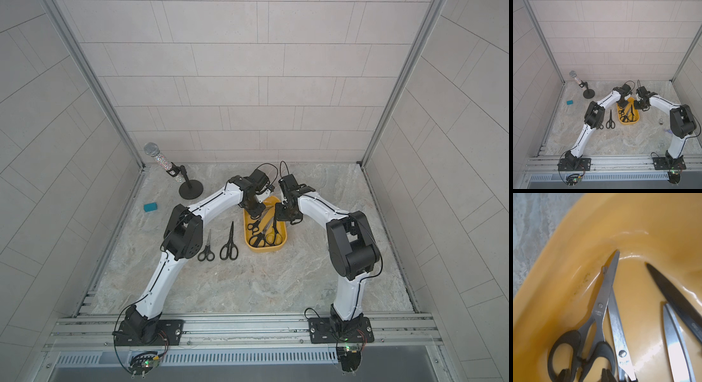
What translation, sideways and vertical only, points the jaws at the small metal-bladed scissors located at (601, 307)?
Shift 0.011 m to the right and 0.032 m up.

how far ahead along the gripper direction is the small metal-bladed scissors located at (601, 307)
0.030 m more.

